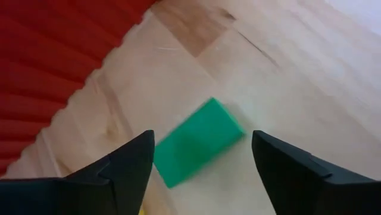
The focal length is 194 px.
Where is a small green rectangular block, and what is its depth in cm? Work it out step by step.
Location: (198, 142)
Endpoints: (160, 173), (230, 114)
Apparent size = sqrt((230 - 160)^2 + (173 - 114)^2) = 92 px
Actual size: about 6.2 cm
Distance from the camera = focal length * actual size / apparent size = 194 * 6.2 / 92 = 13.1 cm
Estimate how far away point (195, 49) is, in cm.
16.8
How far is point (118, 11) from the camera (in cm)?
17.6
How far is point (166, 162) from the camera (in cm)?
13.2
